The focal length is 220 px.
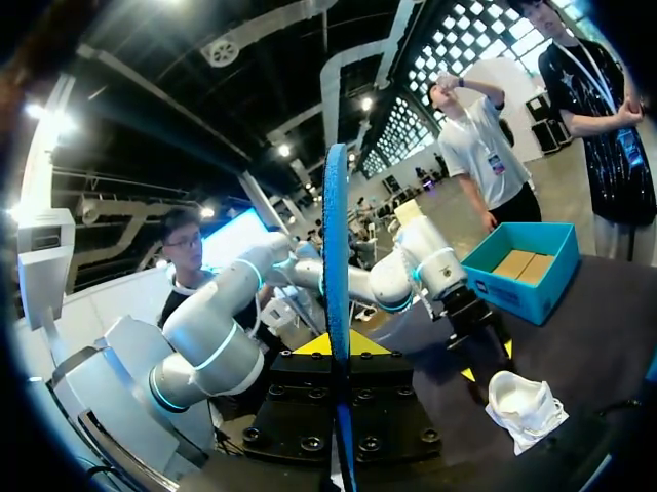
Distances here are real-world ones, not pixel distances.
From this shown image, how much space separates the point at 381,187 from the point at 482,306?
703.2 cm

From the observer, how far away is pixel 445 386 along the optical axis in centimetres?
45.4

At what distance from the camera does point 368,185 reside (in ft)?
22.61

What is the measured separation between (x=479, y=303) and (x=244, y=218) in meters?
1.87

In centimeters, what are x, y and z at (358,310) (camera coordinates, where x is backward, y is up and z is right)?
(-303.1, -83.7, 22.4)

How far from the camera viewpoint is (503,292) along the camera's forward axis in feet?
1.64

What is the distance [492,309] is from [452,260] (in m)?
0.36

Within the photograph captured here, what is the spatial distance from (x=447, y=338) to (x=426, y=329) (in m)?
0.12

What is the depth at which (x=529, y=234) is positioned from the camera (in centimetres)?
58.2

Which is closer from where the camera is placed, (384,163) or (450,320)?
(450,320)

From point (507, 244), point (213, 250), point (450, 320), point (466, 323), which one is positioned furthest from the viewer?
point (213, 250)

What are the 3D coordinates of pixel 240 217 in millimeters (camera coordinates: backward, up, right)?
(-1766, 307, -917)

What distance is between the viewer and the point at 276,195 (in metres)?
7.11

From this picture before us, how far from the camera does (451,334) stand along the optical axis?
62.2 centimetres

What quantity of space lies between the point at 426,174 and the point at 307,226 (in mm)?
4478

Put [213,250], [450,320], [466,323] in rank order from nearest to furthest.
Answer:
1. [466,323]
2. [450,320]
3. [213,250]

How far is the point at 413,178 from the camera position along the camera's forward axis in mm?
6892

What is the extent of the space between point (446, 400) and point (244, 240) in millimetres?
1832

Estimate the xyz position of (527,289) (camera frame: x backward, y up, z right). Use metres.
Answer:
(-0.383, -0.093, 0.453)

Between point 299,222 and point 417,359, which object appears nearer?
point 417,359

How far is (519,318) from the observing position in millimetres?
454

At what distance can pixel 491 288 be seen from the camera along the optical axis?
56.0 cm

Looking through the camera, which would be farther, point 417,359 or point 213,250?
point 213,250
